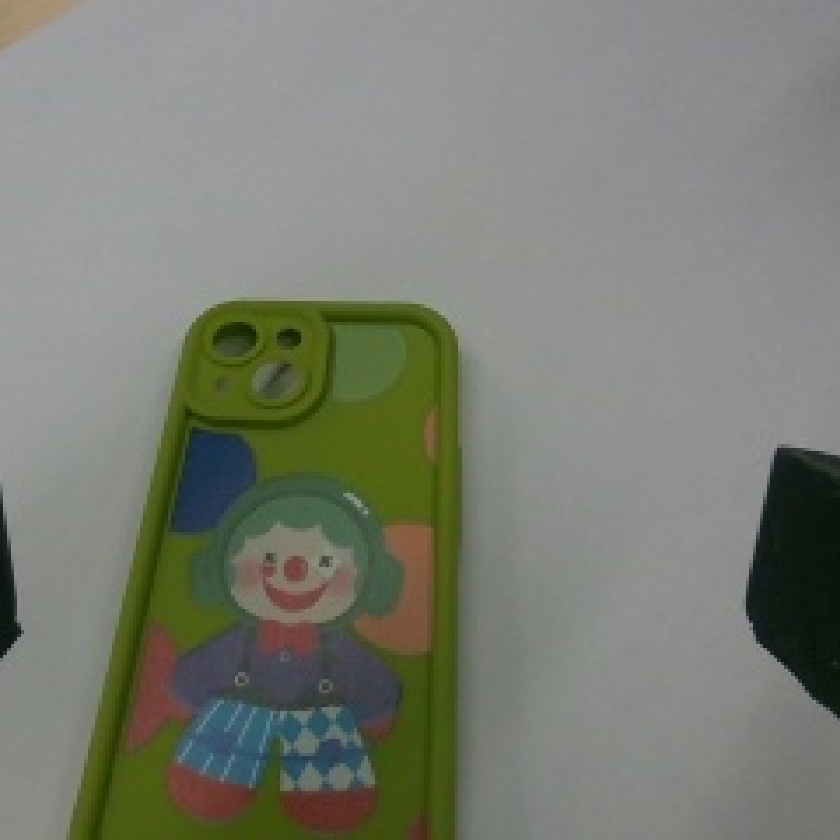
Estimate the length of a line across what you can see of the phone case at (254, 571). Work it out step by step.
True size ≈ 7.6 cm
Endpoints: (136, 569), (458, 576)
Size in pixels = √((458 - 136)² + (576 - 569)²) = 322 px
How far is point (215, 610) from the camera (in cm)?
17.5
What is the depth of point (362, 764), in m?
0.155
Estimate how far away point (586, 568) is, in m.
0.184
